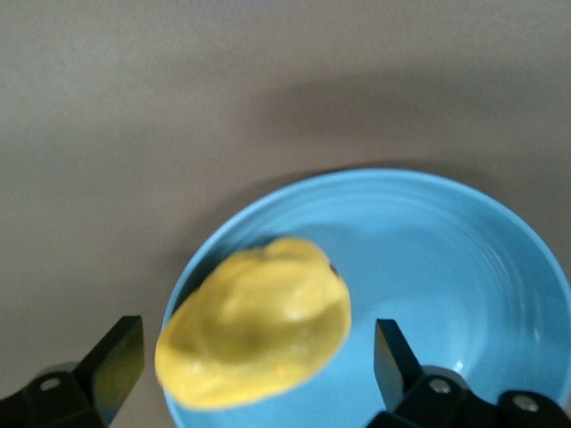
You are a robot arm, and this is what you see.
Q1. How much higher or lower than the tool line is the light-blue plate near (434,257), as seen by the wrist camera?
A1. 1.8 cm up.

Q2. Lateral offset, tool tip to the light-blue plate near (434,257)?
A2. 8.4 cm right.

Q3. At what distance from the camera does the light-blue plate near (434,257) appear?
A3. ~19.9 cm.

